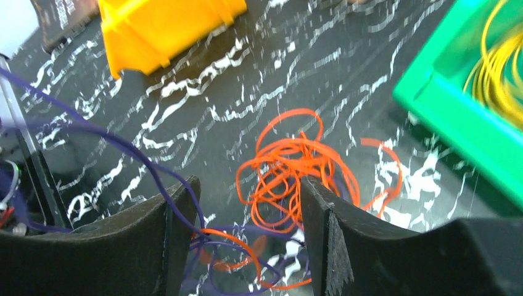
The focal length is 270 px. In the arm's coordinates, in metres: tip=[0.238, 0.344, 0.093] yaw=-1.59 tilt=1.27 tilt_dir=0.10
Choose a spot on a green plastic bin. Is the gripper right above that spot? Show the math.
Green plastic bin: at (483, 138)
Going straight down, the gripper lands at: (287, 204)
Error right in the picture ≈ 0.129 m
Error up in the picture ≈ 0.021 m
Picture right, in the arm's axes = (cos(yaw), sin(yaw)) = (cos(-1.59), sin(-1.59)) = (-0.019, -1.000)
Picture up, in the arm's axes = (-sin(yaw), cos(yaw)) = (1.000, -0.019)
Move = error right * picture right + error up * picture up = 0.129 * (-0.019, -1.000) + 0.021 * (1.000, -0.019) = (0.019, -0.129) m
Goal = tip + move = (0.238, 0.344) + (0.019, -0.129) = (0.257, 0.215) m
Distance to move = sqrt(0.019^2 + (-0.129)^2) = 0.130 m
Lined up (within 0.02 m)? 0.130 >= 0.02, so no
